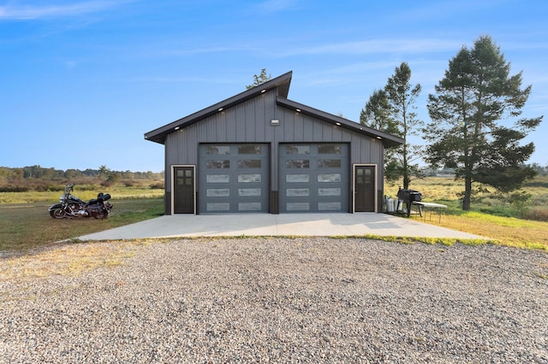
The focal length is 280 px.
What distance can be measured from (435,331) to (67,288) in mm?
4588

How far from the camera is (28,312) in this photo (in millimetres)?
3209

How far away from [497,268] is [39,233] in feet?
35.4

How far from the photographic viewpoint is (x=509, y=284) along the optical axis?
13.8ft

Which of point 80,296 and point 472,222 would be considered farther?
point 472,222

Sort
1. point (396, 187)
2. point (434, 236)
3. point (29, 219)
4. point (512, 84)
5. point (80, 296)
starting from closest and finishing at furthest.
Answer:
point (80, 296), point (434, 236), point (29, 219), point (512, 84), point (396, 187)

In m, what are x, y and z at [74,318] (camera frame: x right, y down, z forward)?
(-2.16, 1.48, 3.06)

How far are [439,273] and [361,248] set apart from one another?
1772 millimetres

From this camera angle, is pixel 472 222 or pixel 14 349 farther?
pixel 472 222

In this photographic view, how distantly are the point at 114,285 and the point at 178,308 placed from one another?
134 cm

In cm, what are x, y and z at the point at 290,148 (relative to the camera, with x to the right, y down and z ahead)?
(72, -145, 1209)

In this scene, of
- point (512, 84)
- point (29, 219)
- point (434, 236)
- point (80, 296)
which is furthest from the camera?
point (512, 84)

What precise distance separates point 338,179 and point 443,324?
940cm

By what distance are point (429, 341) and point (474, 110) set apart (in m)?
19.5

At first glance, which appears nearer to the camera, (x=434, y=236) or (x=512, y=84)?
(x=434, y=236)

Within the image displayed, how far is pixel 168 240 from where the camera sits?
700 centimetres

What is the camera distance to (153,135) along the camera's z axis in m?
11.2

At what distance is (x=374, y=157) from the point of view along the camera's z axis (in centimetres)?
1212

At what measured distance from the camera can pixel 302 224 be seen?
9.25 m

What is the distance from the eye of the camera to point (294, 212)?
12.1 m

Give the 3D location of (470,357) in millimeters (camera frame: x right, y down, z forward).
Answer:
(1680, 1504, 2408)

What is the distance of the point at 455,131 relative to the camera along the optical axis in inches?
707

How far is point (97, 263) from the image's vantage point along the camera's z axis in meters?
5.02
